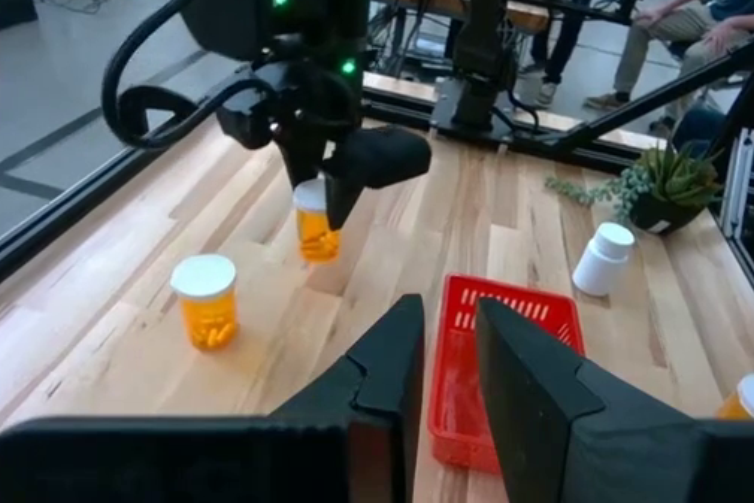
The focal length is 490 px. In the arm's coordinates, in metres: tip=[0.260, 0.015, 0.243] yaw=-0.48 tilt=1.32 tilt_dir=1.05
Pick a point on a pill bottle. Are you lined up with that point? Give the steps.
Pill bottle: pixel (203, 273)
Going straight down, the gripper lands: below the image
Offset right in the image ≈ -0.140 m
Offset up in the image ≈ 0.199 m
Image right, in the arm's axes = (cos(yaw), sin(yaw)) = (cos(-0.48), sin(-0.48)) = (0.887, -0.462)
Image up, in the arm's axes = (-sin(yaw), cos(yaw)) = (0.462, 0.887)
Move = offset right * image right + offset up * image up = -0.140 * (0.887, -0.462) + 0.199 * (0.462, 0.887) = (-0.032, 0.241) m
New position = tip + move = (0.260, 0.015) + (-0.032, 0.241) = (0.228, 0.256) m
Distance to move = sqrt((-0.032)^2 + 0.241^2) = 0.243 m
Lined up (within 0.02 m)? 0.243 >= 0.02, so no
